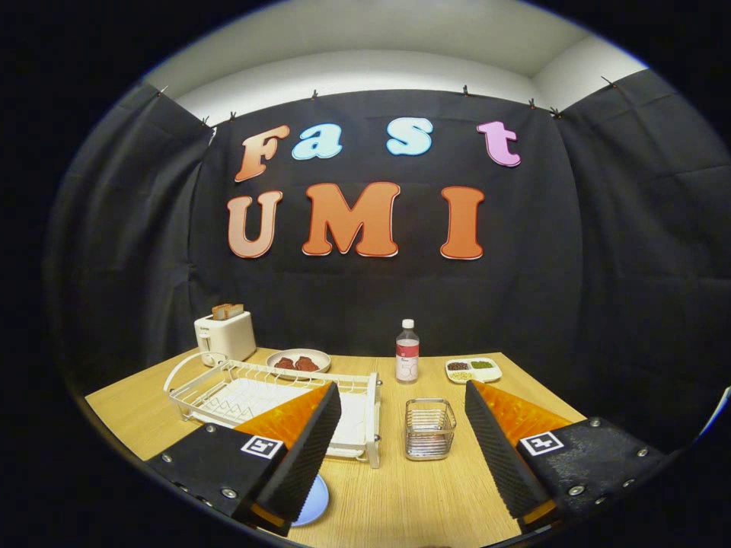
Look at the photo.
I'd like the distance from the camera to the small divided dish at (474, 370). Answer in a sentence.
It's roughly 60 cm from the lens.

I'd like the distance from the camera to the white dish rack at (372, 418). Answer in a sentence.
It's roughly 29 cm from the lens.

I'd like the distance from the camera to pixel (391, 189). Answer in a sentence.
It's roughly 86 cm from the lens.

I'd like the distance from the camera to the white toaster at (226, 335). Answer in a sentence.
It's roughly 63 cm from the lens.

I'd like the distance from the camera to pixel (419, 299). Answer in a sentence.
It's roughly 85 cm from the lens.

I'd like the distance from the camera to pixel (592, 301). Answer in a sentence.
It's roughly 64 cm from the lens.

